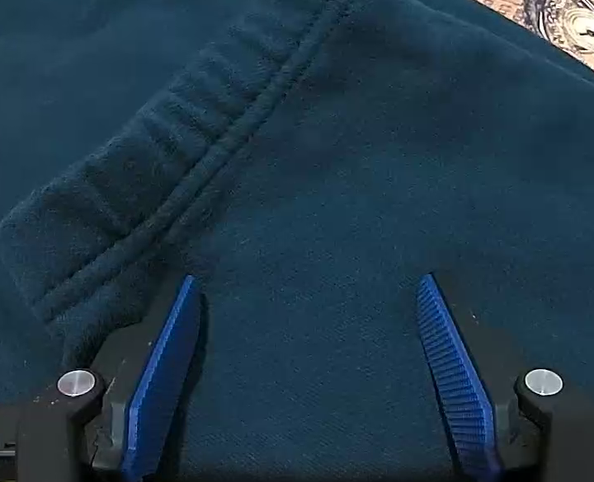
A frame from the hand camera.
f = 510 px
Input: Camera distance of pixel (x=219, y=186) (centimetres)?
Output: 13.4 centimetres.
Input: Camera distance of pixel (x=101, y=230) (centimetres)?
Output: 12.7 centimetres.
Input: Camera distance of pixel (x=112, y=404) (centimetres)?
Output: 7.5 centimetres.
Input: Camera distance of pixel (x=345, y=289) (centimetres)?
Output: 12.4 centimetres.
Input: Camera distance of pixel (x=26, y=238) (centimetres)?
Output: 12.4 centimetres.
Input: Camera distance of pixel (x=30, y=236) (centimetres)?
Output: 12.4 centimetres.
